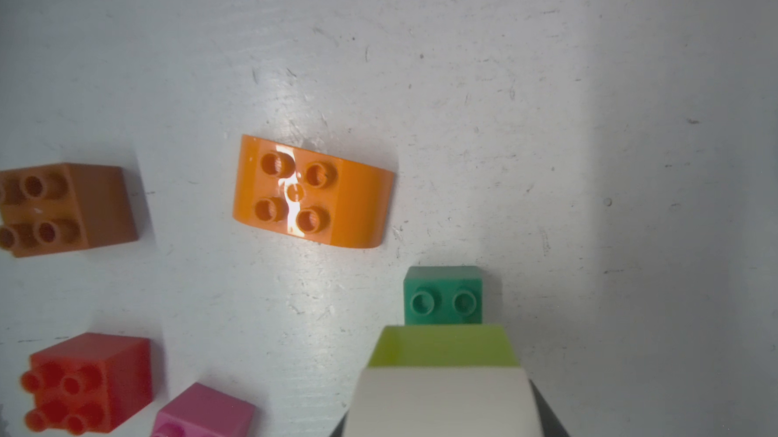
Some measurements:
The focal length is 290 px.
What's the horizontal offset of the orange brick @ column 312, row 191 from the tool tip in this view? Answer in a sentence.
The horizontal offset in the image from the tool tip to the orange brick @ column 312, row 191 is 4.9 cm left.
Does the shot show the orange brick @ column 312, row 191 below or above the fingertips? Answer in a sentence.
In the shot, the orange brick @ column 312, row 191 is above the fingertips.
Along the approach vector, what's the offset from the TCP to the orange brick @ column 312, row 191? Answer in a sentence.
The forward distance from the fingertips along the gripper's pointing direction to the orange brick @ column 312, row 191 is 4.5 cm.
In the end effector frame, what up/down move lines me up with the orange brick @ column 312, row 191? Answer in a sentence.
Measured in the wrist cam image, the orange brick @ column 312, row 191's vertical distance from the end effector's aim line is 4.8 cm up.
